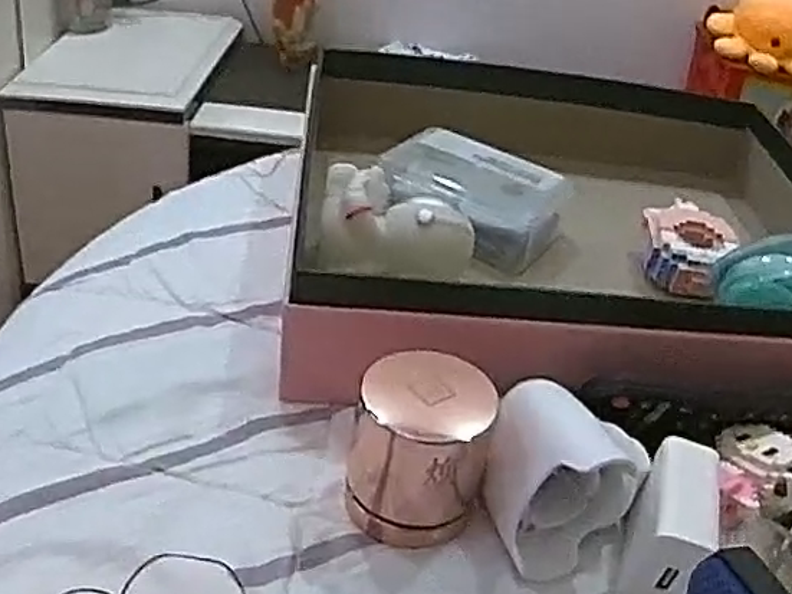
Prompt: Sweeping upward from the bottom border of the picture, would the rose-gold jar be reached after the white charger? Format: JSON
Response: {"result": "yes"}

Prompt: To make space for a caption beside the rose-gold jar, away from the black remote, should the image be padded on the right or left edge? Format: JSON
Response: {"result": "left"}

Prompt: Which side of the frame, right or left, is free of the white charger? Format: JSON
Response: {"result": "left"}

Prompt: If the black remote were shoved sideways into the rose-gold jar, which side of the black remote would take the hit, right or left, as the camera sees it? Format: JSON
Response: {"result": "left"}

